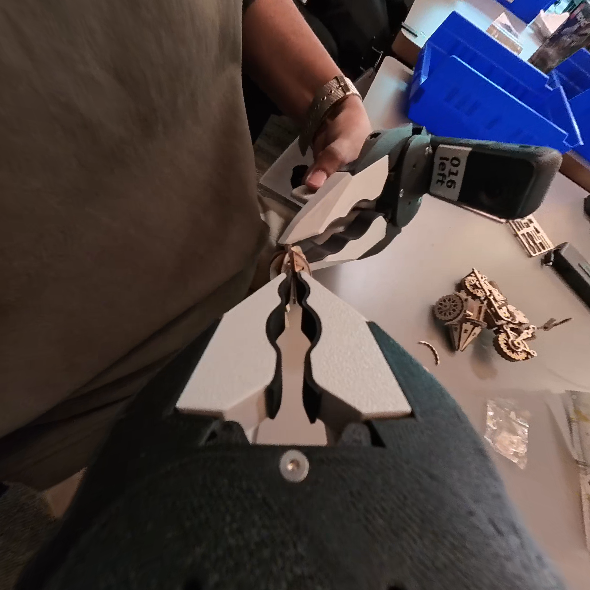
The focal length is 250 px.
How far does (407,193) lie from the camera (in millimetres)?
208

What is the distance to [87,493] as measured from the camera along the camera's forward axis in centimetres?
4.9

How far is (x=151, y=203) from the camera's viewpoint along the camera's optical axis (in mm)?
149

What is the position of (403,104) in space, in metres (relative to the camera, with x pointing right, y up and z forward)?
(0.214, 0.377, 0.490)

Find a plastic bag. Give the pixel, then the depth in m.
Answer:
(508, 427), 0.284 m

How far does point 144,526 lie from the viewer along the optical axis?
42 millimetres

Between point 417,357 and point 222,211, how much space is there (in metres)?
0.258

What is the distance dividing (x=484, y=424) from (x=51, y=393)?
38.6 cm

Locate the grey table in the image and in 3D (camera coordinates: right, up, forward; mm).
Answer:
(383, 303), at (106, -10, 298)

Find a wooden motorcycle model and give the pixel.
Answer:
(485, 319)

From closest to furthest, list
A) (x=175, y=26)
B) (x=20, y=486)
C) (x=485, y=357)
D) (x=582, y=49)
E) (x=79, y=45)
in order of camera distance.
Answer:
(x=79, y=45), (x=175, y=26), (x=20, y=486), (x=485, y=357), (x=582, y=49)

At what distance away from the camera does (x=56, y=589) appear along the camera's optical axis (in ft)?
0.120

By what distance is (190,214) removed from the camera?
0.175 metres

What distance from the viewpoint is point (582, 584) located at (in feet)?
0.815

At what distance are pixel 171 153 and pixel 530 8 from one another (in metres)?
1.676

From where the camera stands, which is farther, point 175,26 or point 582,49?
point 582,49

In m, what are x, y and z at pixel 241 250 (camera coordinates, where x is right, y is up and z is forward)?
(-0.046, 0.038, 0.214)

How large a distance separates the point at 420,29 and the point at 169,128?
0.776 metres

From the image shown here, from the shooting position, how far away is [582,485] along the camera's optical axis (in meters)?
0.290
